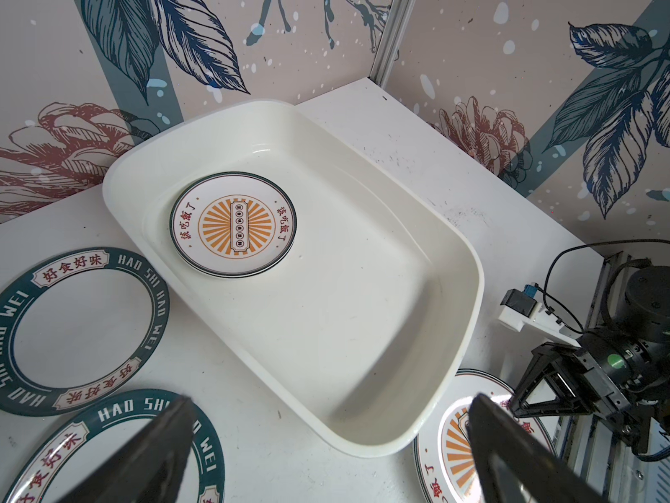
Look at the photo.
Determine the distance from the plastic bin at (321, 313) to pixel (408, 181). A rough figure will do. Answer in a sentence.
I'd say 34 cm.
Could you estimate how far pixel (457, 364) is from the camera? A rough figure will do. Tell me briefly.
32 cm or so.
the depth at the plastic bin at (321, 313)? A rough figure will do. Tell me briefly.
40 cm from the camera.
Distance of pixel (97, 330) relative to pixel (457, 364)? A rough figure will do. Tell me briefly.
41 cm or so.
